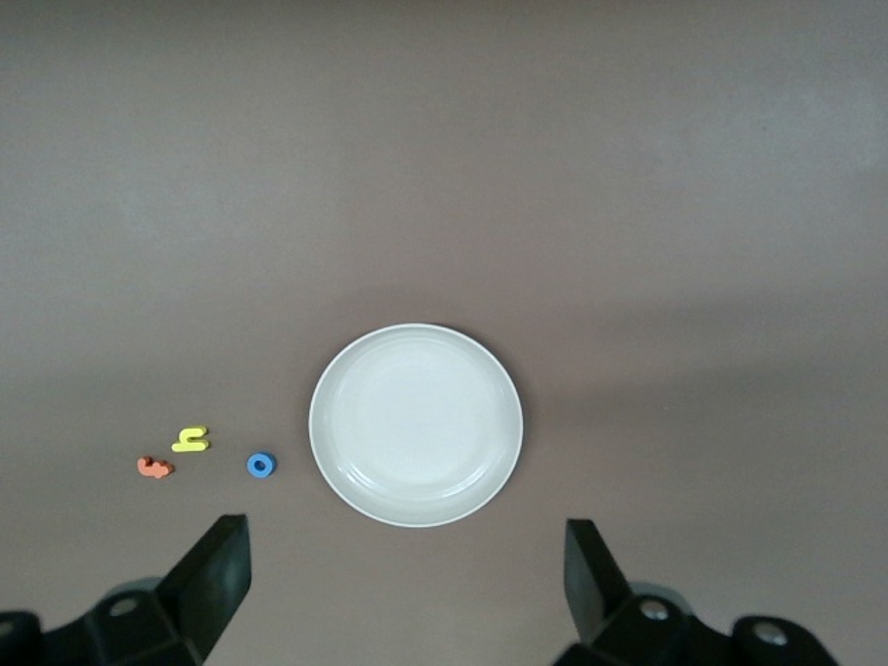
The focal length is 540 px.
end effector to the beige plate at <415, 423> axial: 13.8 inches
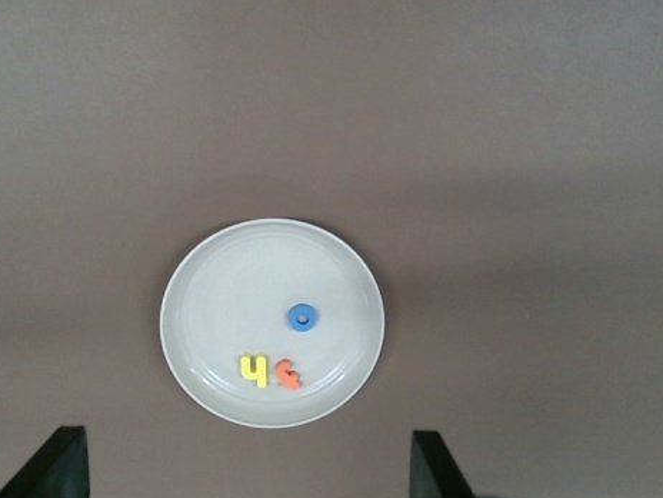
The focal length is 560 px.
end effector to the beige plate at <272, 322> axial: 13.5 inches
